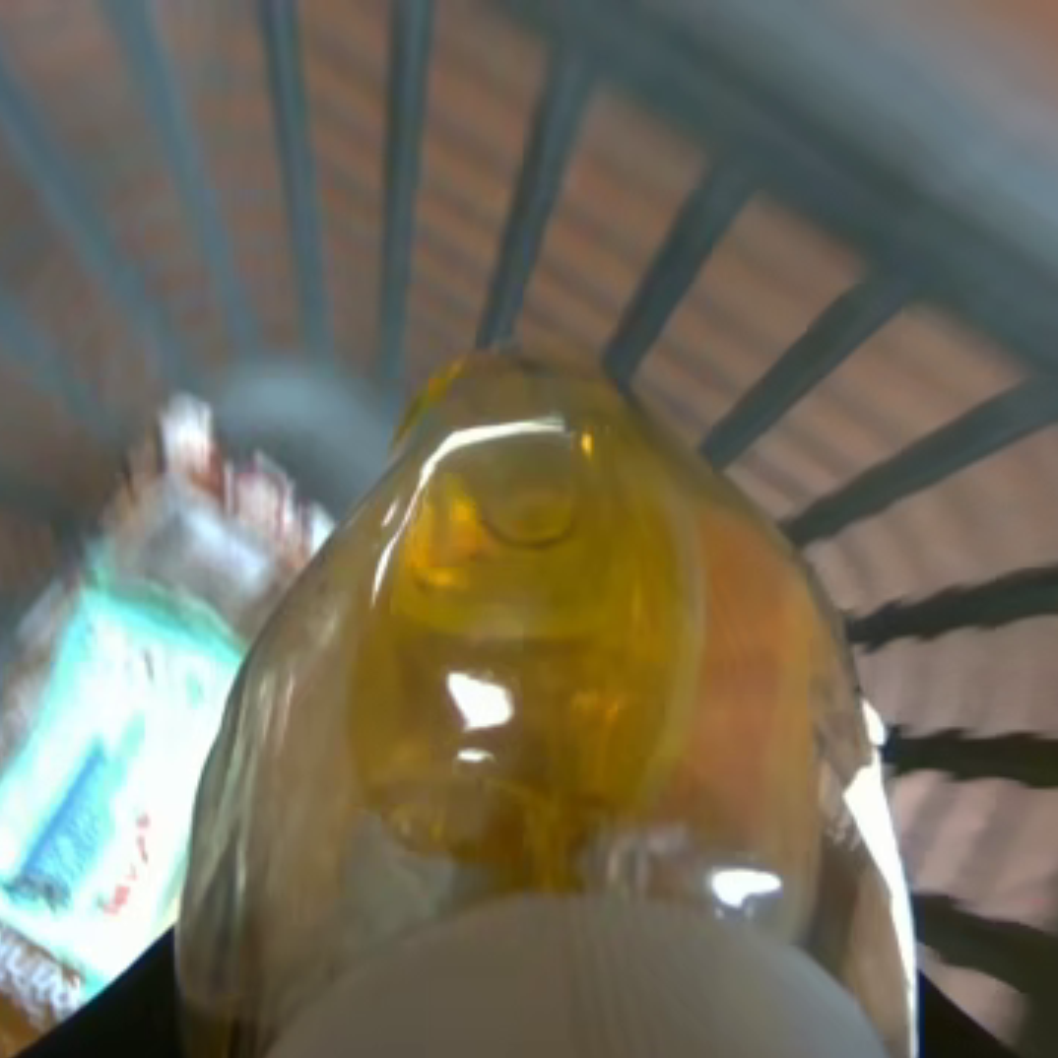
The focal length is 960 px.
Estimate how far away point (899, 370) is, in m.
0.189
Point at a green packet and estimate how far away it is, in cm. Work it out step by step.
Location: (60, 858)
Edge pixels: (19, 933), (211, 614)
Apparent size = sqrt((211 - 19)**2 + (933 - 614)**2) = 372 px
Real size ~ 10.5 cm
Depth = focal length * real size / apparent size = 960 * 10.5 / 372 = 27.1 cm
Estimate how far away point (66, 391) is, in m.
0.294
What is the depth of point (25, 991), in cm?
29.9
